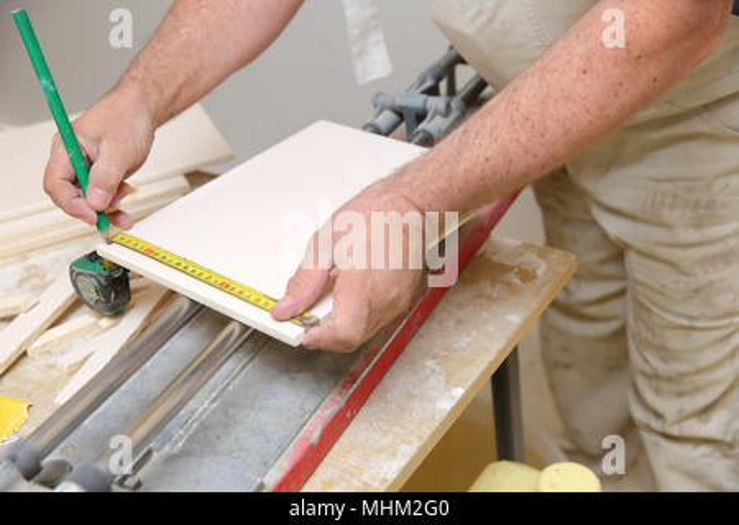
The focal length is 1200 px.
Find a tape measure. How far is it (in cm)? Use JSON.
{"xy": [207, 276], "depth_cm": 105.6}
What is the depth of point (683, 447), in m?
1.418
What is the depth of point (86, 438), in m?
0.998
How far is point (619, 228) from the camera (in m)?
1.308
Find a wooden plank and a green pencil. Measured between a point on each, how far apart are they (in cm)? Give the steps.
Wooden plank: at (260, 223), depth ≈ 111.6 cm
Green pencil: at (56, 109), depth ≈ 108.3 cm
Gap across the image ≈ 20.8 cm
Depth gap = 111.6 − 108.3 = 3.3 cm
Straight-line distance = √(gap across the image² + depth gap²) = √(20.8² + 3.3²) = 21.1 cm
